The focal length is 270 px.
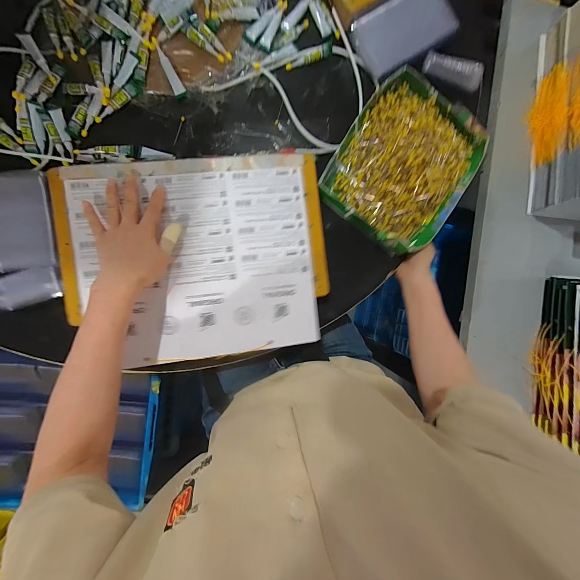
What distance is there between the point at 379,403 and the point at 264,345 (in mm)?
189

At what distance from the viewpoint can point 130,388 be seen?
0.556 metres

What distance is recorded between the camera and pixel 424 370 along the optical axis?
0.379 m

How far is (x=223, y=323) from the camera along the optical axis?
0.396 m

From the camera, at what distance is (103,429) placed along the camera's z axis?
295mm

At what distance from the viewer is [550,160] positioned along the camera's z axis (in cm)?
44.8

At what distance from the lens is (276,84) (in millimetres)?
432

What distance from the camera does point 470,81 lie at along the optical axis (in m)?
0.455

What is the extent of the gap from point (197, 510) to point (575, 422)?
0.561 metres

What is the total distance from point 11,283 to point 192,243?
255 millimetres

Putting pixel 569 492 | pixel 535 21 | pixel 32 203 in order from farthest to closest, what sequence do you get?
pixel 535 21 → pixel 32 203 → pixel 569 492

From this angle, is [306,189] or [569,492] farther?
[306,189]

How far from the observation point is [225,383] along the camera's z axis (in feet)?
1.590

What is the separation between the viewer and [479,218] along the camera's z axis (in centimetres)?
48.3

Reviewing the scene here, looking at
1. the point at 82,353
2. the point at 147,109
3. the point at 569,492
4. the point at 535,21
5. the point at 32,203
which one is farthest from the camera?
the point at 535,21

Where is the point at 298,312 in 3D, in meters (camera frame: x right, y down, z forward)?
(0.013, 0.034, 0.408)

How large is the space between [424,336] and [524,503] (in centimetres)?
25.0

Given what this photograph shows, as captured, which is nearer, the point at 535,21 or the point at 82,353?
the point at 82,353

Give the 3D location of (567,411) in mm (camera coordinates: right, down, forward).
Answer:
(442, 194, 430)

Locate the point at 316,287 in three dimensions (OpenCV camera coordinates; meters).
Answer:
(0.040, -0.004, 0.415)

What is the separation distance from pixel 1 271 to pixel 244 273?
33.0cm

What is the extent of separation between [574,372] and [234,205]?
23.04 inches

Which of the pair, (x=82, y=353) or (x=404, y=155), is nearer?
(x=82, y=353)
